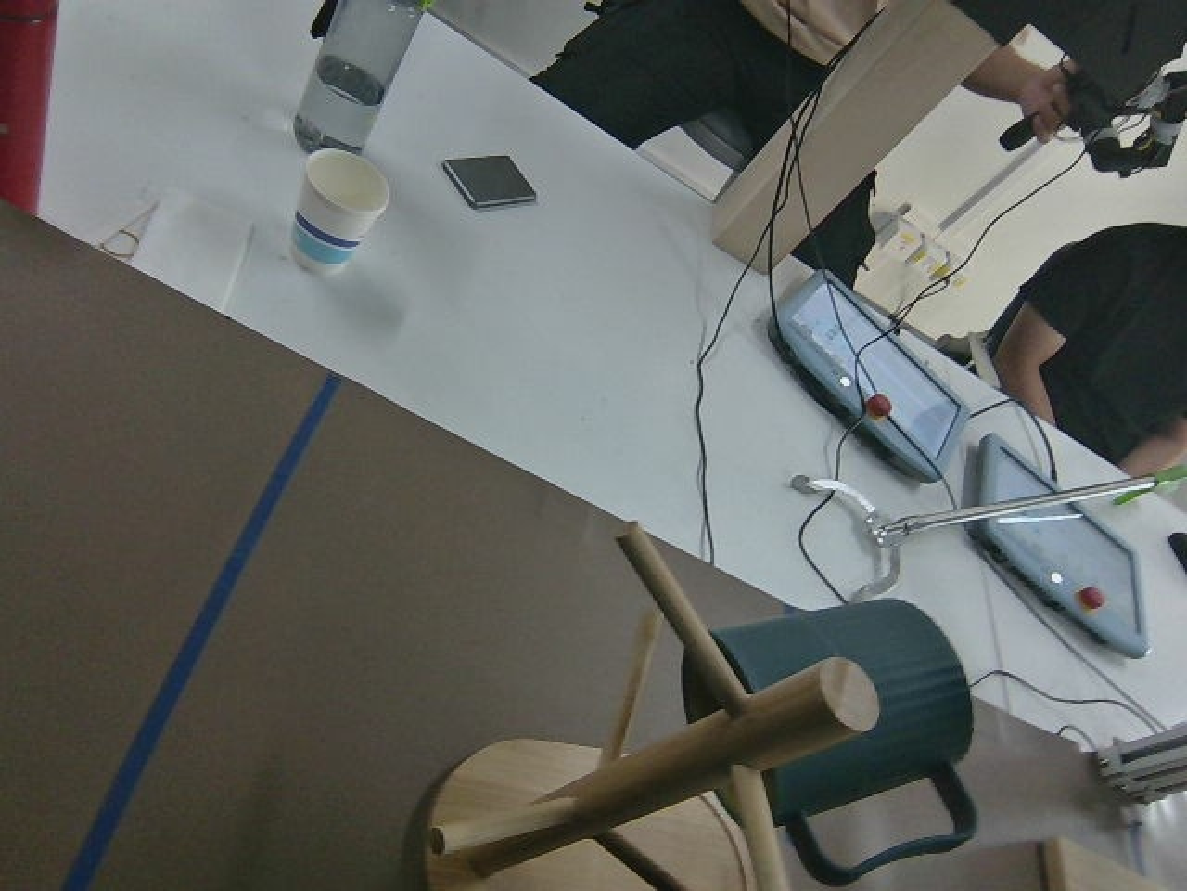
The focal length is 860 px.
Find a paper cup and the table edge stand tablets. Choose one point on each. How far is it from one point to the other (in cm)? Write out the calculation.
Paper cup: pixel (340, 206), depth ≈ 70.7 cm
Table edge stand tablets: pixel (872, 379), depth ≈ 114.4 cm
Offset in the image plane ≈ 58.6 cm
Depth offset = 114.4 - 70.7 = 43.7 cm
Total distance = √(offset in the image plane² + depth offset²) = √(58.6² + 43.7²) = 73.1 cm
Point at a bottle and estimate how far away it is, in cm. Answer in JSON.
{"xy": [353, 77], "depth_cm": 78.4}
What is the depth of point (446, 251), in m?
0.88
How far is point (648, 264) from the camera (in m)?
1.07
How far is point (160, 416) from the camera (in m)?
0.51
